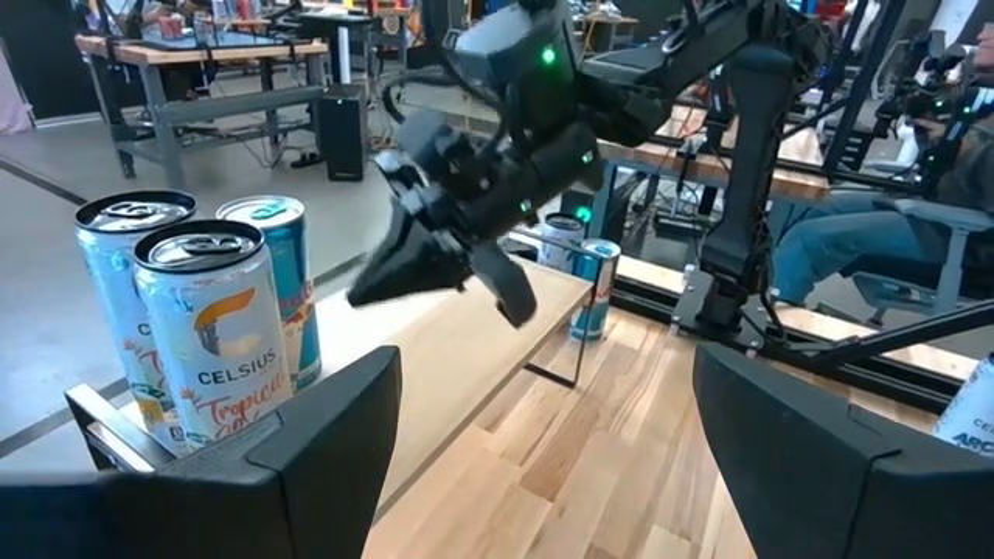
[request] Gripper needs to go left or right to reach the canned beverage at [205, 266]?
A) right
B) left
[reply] B
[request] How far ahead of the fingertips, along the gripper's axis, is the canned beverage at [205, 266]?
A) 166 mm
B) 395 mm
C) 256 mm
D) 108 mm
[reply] D
